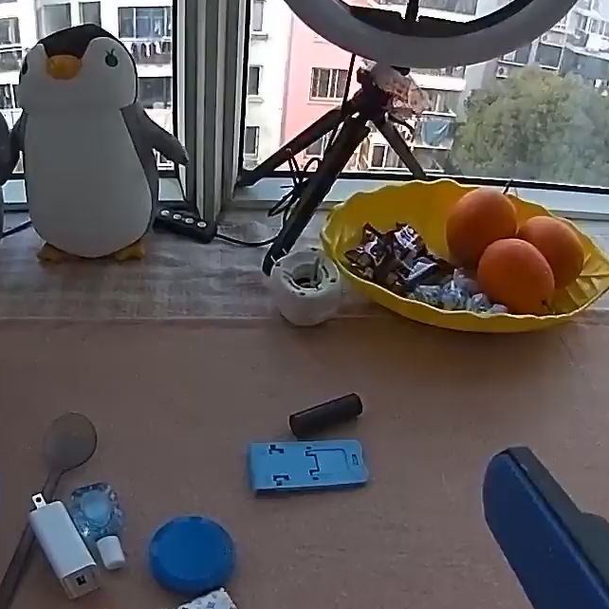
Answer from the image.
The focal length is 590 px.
On a slide of this picture viewed from its reverse side, which way from the tripod at (363, 111) is the spoon at (68, 436), right or left?
[1] right
[2] left
[1] right
Does nudging the spoon at (68, 436) on its right side, as the camera sees it, move it closer or farther, relative to the white tape roll at (305, 278)?
[1] closer
[2] farther
[2] farther
Which is nearer to bumping into the bottom border of the picture: the spoon at (68, 436) or the tripod at (363, 111)?
[1] the spoon
[2] the tripod
[1] the spoon
